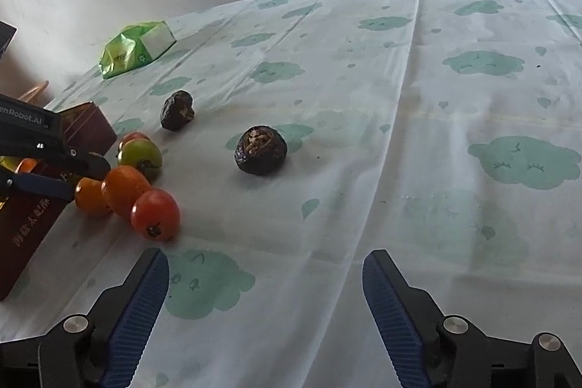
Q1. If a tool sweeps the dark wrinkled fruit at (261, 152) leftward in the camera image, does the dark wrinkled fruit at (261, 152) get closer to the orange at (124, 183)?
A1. yes

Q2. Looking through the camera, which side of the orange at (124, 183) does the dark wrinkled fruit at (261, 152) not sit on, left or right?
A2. left

